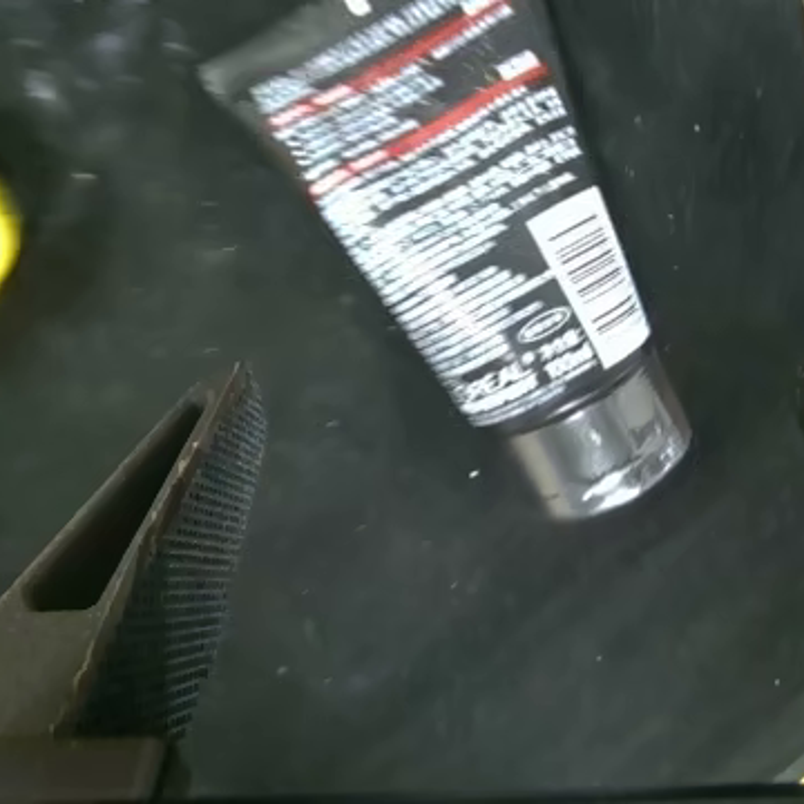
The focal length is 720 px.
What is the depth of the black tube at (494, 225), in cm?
15.8
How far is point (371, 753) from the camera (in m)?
0.25
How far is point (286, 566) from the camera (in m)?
0.21
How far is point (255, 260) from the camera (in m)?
0.18
